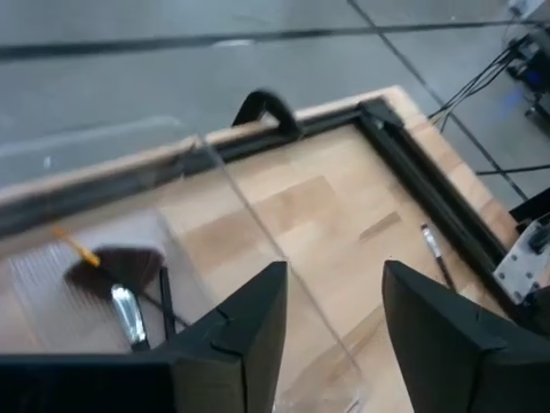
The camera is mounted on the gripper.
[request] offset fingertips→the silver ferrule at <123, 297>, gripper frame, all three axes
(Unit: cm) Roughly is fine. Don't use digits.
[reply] left by fourteen centimetres; down by ten centimetres; forward by fourteen centimetres
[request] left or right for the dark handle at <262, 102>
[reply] left
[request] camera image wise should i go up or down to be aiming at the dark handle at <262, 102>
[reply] up
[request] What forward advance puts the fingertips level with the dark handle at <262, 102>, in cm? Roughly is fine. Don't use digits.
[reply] thirty-six centimetres
